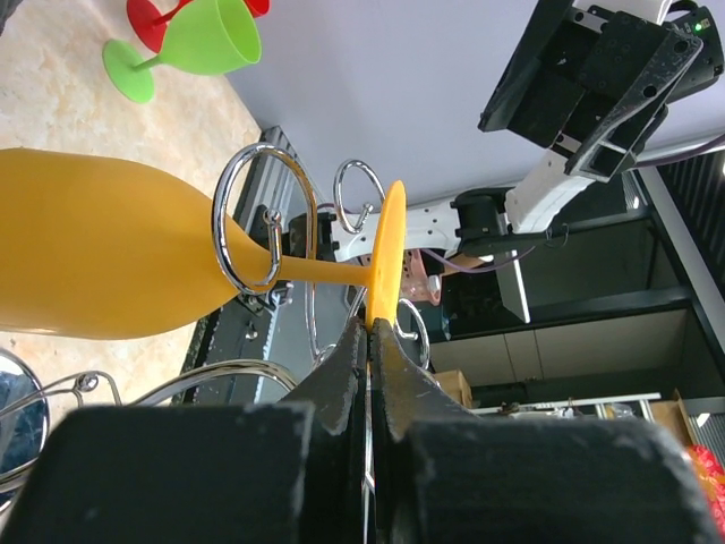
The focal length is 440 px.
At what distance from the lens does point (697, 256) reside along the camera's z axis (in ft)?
12.54

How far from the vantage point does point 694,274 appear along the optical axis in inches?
147.93

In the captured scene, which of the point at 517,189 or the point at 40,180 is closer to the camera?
the point at 40,180

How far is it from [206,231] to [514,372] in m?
4.48

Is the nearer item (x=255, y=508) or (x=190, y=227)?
(x=255, y=508)

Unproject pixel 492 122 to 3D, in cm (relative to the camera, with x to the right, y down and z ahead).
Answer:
(8.9, -10.8, 31.8)

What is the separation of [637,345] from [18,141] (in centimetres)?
450.2

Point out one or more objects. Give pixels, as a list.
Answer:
- rack ring (254, 220)

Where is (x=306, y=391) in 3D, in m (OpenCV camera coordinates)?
(-0.012, 0.023, 0.086)

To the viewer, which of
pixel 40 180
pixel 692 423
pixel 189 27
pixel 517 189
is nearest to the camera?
pixel 40 180

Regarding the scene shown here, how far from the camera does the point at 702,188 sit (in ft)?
12.28

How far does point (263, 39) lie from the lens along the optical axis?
2.476 ft

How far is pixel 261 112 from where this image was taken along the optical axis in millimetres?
876

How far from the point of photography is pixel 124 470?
0.103 feet

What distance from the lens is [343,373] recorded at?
96 mm

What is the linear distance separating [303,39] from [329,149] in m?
0.23

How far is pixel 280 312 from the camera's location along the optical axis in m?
0.78

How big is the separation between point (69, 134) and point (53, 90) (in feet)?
0.15
